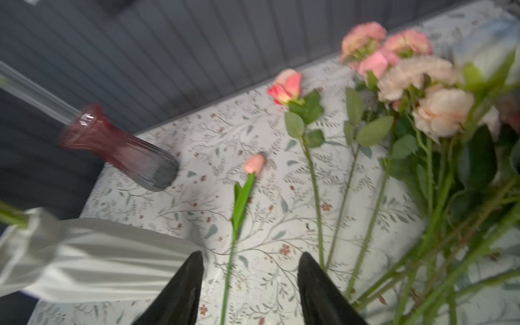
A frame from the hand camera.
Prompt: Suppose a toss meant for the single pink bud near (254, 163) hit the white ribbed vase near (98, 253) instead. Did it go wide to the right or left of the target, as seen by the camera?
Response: left

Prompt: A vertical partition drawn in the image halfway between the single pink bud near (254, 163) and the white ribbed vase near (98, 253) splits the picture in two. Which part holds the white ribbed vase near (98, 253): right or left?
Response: left

